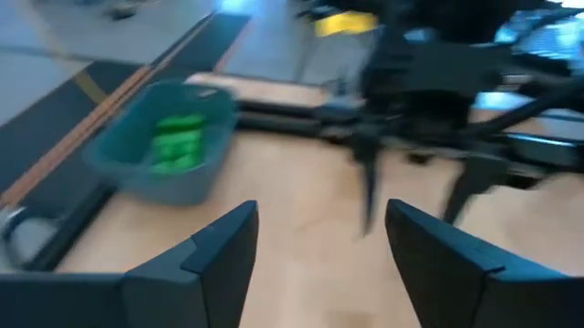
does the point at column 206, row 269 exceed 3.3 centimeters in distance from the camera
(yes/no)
yes
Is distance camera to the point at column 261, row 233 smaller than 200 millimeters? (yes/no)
no
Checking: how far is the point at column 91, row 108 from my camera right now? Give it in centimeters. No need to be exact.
about 189 centimeters
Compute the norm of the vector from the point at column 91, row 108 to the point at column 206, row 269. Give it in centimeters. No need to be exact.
about 228 centimeters
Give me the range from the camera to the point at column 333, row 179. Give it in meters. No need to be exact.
about 0.44 meters
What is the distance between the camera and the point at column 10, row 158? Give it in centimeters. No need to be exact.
about 154 centimeters
